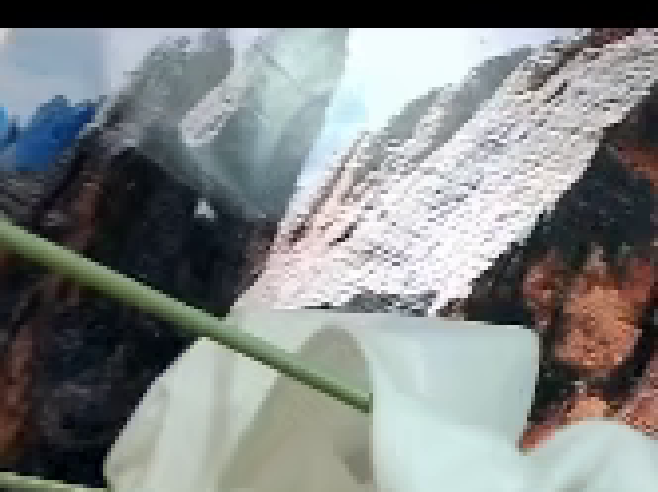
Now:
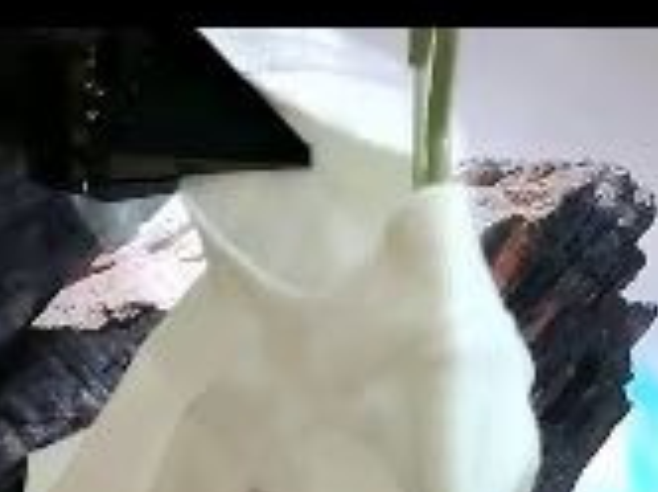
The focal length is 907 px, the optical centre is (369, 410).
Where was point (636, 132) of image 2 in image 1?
out of view
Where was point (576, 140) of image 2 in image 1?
out of view
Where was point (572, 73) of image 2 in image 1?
out of view
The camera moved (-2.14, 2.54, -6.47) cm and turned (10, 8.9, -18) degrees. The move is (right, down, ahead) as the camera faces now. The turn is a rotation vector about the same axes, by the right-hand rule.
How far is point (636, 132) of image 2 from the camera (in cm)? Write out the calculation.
Match in image 1: out of view, so can't triangulate
Depth ≈ 53.4 cm
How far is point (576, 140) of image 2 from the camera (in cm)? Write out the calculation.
Match in image 1: out of view, so can't triangulate
Depth ≈ 53.1 cm
